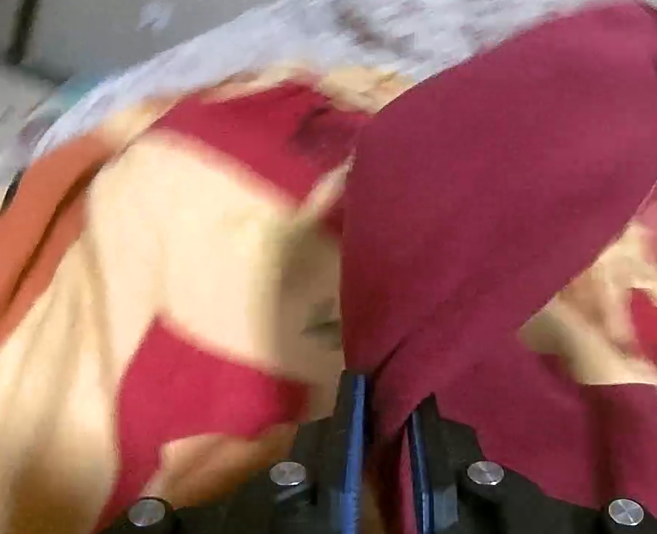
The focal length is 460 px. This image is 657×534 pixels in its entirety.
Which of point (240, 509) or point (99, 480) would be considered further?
point (99, 480)

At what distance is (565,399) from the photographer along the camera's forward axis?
0.24m

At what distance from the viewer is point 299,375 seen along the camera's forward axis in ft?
0.64

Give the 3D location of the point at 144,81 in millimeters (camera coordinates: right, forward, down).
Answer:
(-203, 438, -198)

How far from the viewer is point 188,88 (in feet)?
1.49

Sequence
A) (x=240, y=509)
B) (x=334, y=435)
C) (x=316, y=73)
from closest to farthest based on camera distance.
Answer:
(x=240, y=509), (x=334, y=435), (x=316, y=73)

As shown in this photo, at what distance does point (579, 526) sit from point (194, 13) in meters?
1.41

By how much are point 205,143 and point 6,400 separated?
0.19 metres

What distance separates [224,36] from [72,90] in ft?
3.46

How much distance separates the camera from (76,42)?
1238mm

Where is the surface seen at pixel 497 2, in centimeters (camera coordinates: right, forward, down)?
(33.3, 78.6, -55.2)

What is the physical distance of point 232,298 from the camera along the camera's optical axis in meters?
0.21

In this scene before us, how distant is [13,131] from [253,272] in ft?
4.43

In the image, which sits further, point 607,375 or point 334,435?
point 607,375

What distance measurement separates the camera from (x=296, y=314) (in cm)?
22.3

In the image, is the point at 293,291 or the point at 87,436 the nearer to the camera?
the point at 87,436

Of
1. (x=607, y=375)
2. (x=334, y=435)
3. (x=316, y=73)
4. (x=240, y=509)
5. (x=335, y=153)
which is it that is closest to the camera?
(x=240, y=509)

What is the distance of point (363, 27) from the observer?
2.666 ft

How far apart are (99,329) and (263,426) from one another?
2.94 inches

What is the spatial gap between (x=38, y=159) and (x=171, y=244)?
8.7 centimetres

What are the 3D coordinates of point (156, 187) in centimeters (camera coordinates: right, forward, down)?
(-9.4, 23.4, -4.3)

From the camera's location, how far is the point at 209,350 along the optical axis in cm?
19.0

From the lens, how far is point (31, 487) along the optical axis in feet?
0.37
